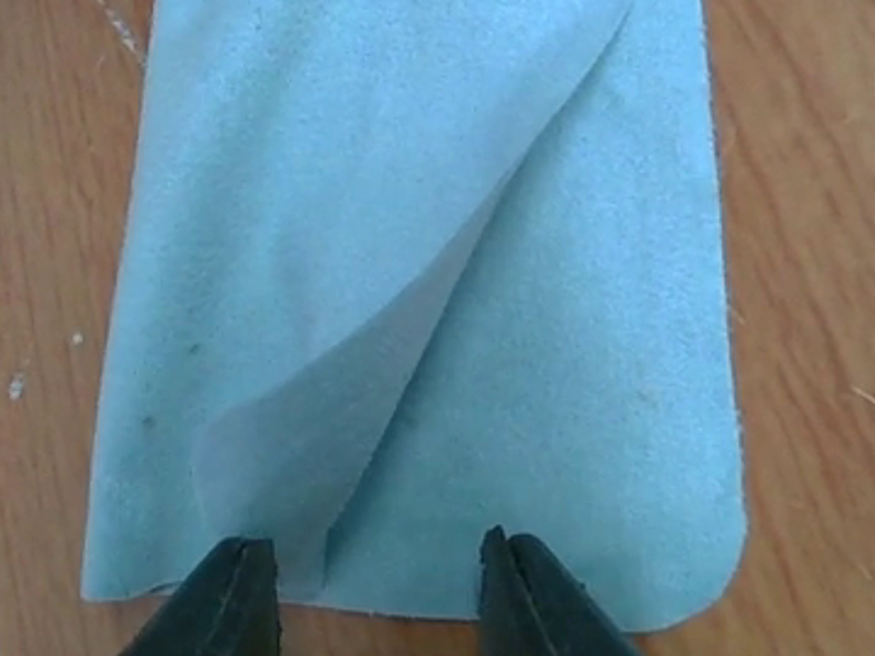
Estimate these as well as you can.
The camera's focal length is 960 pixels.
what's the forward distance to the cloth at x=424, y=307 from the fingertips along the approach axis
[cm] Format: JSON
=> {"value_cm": 2.1}
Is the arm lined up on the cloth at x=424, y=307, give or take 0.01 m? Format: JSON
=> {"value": false}
